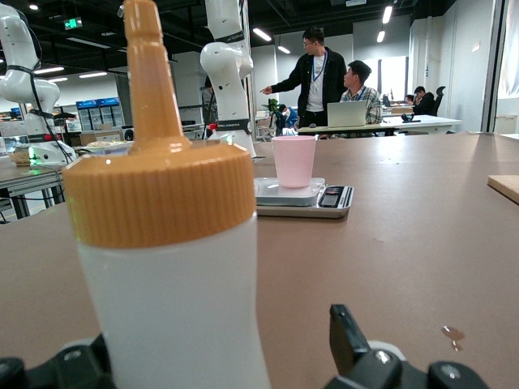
If the robot moves its gripper to the right, does the gripper move toward the bottle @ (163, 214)? Format: JSON
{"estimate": false}
Is the bottle on the right-hand or left-hand side of the scale @ (318, 200) in this picture? Format: JSON
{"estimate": "left"}
Moving the pink cup toward the bottle: is that a move to the left or to the right in this view? Format: JSON
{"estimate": "left"}
